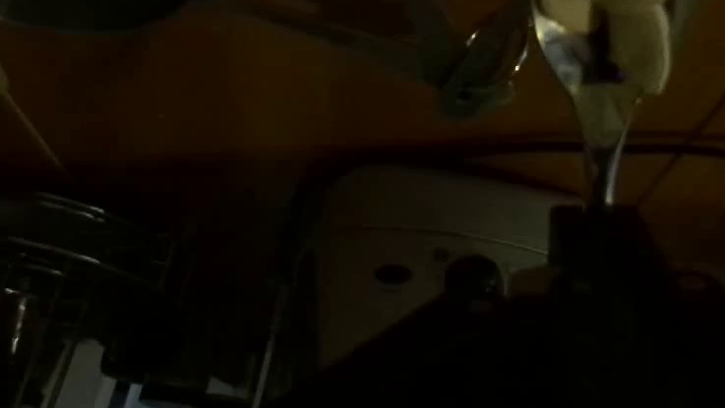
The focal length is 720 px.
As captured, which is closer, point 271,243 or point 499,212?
point 499,212

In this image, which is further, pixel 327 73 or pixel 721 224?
pixel 721 224

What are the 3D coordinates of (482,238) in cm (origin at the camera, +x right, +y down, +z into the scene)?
(5.3, 1.5, 31.6)

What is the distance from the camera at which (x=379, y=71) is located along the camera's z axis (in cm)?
28.9

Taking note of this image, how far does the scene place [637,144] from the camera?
29.3 centimetres

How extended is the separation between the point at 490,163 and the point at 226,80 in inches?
4.82

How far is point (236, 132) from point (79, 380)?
16.32 inches

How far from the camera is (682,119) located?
0.897 feet

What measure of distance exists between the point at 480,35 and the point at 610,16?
0.07 m

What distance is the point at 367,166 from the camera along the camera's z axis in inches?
13.74

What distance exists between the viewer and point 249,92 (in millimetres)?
321

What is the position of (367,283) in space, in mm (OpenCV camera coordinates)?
(3, 34, 318)

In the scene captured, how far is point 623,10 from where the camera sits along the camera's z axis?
0.13 metres

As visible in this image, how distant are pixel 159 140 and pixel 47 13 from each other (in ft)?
0.52

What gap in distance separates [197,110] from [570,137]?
169 millimetres

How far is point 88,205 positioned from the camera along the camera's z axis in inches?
17.23

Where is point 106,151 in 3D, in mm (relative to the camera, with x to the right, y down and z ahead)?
(-131, -28, 398)

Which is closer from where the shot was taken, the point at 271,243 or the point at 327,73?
the point at 327,73

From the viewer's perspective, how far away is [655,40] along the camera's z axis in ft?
0.44

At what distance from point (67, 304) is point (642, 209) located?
1.164 ft

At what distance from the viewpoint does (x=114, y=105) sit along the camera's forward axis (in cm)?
35.3

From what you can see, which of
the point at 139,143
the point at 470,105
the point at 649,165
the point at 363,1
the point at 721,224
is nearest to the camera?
the point at 470,105

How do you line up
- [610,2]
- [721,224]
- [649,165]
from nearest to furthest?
[610,2], [649,165], [721,224]
